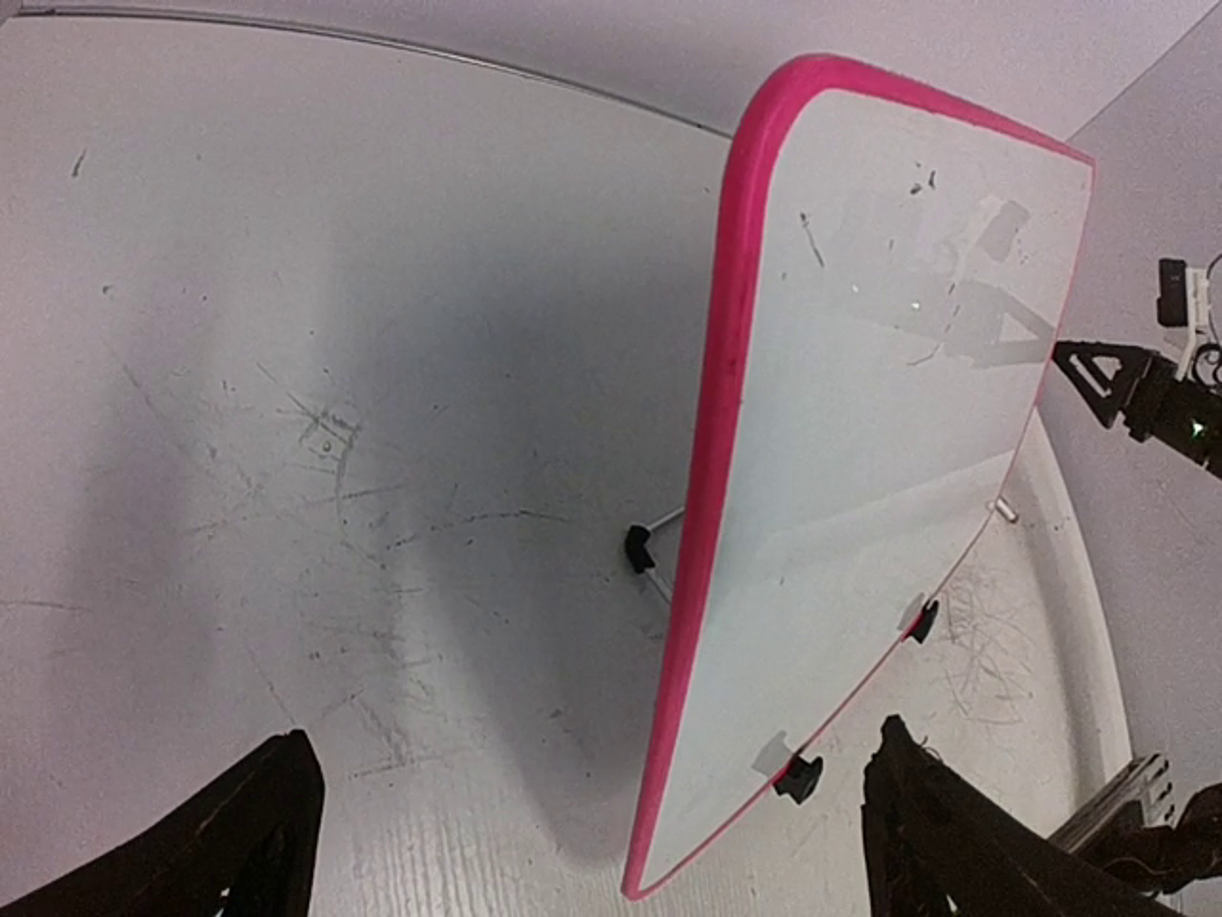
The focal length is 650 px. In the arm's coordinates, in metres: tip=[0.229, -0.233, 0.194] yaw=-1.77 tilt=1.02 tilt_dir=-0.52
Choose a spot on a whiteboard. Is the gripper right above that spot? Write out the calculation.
Whiteboard: at (902, 224)
Where the gripper would land: (386, 763)
Error right in the picture ≈ 0.051 m
Error up in the picture ≈ 0.105 m
Picture right, in the arm's axes = (cos(yaw), sin(yaw)) = (cos(-1.77), sin(-1.77)) = (-0.198, -0.980)
Picture up, in the arm's axes = (-sin(yaw), cos(yaw)) = (0.980, -0.198)
Move = error right × picture right + error up × picture up = 0.051 × (-0.198, -0.980) + 0.105 × (0.980, -0.198) = (0.093, -0.071) m
Goal = tip + move = (0.229, -0.233) + (0.093, -0.071) = (0.322, -0.304) m
Length of the move = √(0.093² + (-0.071)²) = 0.117 m
Lined up (within 0.02 m)? 0.117 ≥ 0.02, so no
